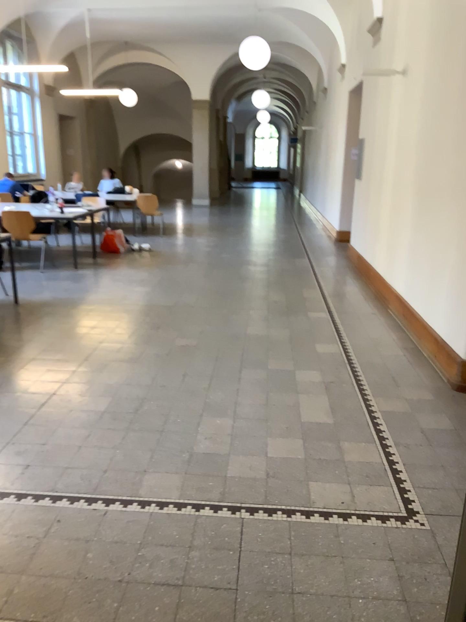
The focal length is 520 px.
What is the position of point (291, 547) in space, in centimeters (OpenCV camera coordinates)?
(24, 98, 209)

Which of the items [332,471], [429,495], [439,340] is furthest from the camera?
[439,340]

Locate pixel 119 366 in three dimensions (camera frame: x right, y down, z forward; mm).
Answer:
(-838, 464, 3840)

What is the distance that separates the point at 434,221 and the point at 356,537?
2921 millimetres

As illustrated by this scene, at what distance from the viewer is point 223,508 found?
2314 millimetres

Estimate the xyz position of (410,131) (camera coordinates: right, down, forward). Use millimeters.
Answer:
(1682, -1631, 4895)

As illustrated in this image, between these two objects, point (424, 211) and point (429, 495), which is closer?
point (429, 495)

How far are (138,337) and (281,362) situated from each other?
50.2 inches

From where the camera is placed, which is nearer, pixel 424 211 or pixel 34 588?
pixel 34 588

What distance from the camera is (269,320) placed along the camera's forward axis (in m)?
4.94

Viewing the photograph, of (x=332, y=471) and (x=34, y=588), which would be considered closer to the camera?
(x=34, y=588)

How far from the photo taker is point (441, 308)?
4.04 metres

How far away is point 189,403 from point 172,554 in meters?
1.33

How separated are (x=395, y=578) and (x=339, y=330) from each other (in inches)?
114

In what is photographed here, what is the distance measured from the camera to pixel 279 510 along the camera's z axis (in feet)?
7.56

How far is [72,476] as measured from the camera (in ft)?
8.28

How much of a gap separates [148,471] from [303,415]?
41.7 inches

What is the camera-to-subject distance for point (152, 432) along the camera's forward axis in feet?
9.69

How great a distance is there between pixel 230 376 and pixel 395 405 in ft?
3.75

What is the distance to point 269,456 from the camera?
273 cm

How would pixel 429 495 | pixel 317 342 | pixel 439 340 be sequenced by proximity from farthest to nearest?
pixel 317 342 → pixel 439 340 → pixel 429 495

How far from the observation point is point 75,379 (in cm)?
362

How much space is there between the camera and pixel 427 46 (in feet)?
14.4
